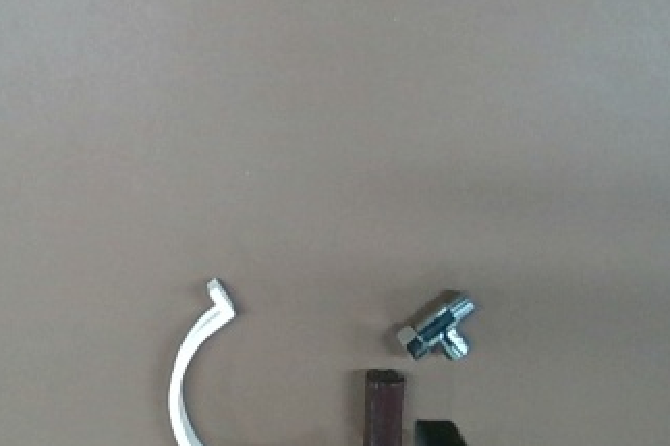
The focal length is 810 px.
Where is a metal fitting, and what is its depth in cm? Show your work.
Position in the image: (434, 330)
Endpoints: (416, 357), (476, 303)
Size in the image = sqrt((476 - 416)**2 + (357 - 303)**2) = 81 px
Real size ~ 5.9 cm
Depth = focal length * real size / size in the image = 810 * 5.9 / 81 = 59.0 cm
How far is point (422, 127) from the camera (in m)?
0.589
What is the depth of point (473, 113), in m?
0.587
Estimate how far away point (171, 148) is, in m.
0.596
